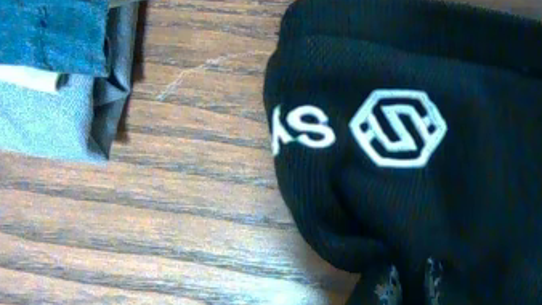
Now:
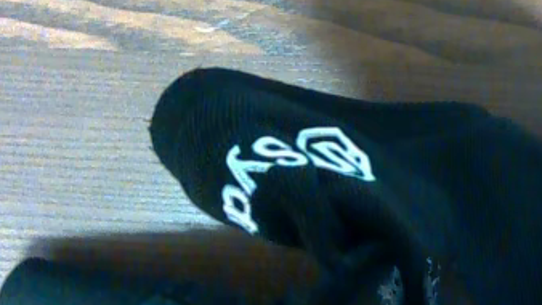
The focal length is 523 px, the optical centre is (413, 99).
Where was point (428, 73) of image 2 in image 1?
out of view
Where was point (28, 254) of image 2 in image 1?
out of view
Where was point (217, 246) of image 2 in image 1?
out of view
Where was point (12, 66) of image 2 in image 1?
out of view
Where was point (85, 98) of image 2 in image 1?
out of view
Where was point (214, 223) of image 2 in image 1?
out of view
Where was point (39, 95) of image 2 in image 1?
out of view
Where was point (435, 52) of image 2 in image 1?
out of view
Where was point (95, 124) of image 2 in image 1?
out of view
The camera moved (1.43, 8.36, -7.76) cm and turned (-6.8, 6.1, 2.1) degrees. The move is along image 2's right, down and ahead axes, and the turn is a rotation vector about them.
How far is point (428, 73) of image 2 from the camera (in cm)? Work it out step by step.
Same point in image 1: out of view, so can't triangulate
Depth by eye ≈ 22.4 cm
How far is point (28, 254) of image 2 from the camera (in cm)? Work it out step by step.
Same point in image 1: out of view, so can't triangulate
Depth by eye ≈ 21.5 cm
